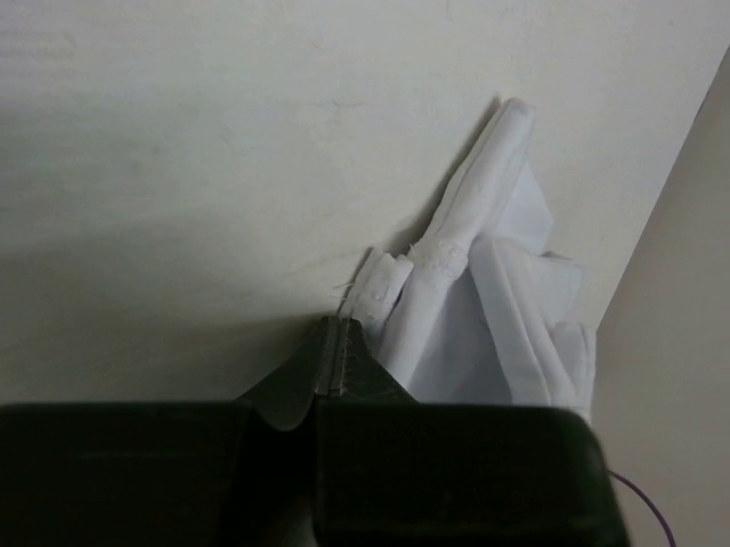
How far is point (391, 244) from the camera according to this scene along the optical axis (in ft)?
0.51

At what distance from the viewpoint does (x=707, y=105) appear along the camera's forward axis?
1.727 feet

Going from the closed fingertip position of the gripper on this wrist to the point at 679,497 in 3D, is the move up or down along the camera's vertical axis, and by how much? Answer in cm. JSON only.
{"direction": "down", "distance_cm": 32.1}

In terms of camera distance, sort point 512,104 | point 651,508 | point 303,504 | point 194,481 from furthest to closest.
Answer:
1. point 651,508
2. point 512,104
3. point 303,504
4. point 194,481

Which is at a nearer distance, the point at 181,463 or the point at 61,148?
the point at 181,463

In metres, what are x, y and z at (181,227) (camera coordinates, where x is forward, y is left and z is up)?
(0.096, 0.038, 0.011)

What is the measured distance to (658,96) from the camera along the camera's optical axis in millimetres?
329

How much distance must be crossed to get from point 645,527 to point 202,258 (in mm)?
911

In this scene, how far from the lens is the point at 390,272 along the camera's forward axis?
0.15 m

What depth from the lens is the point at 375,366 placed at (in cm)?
9.9

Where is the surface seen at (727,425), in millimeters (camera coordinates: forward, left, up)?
(608, -509, -203)

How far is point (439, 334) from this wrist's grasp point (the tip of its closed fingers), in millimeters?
47

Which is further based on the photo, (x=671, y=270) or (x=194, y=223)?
(x=671, y=270)

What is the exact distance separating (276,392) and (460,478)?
58 mm

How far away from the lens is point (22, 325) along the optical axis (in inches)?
3.21

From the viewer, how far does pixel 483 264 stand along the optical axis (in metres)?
0.16

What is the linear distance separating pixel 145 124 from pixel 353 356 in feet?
0.21

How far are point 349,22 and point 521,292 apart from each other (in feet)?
0.35

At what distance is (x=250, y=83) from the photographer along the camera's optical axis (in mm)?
93

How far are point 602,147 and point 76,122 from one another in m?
0.30

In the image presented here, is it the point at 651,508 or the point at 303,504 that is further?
the point at 651,508

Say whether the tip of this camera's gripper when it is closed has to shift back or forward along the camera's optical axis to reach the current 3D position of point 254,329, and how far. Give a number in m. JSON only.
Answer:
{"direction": "back", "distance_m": 0.023}

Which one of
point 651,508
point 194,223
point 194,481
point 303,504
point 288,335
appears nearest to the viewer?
point 194,481

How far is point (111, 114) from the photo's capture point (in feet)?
0.25

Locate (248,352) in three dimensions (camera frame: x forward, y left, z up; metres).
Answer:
(0.129, 0.031, -0.022)

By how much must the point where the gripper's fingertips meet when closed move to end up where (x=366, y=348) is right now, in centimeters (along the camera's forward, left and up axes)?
(-3.8, -0.8, -0.1)

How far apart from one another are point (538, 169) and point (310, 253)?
148 millimetres
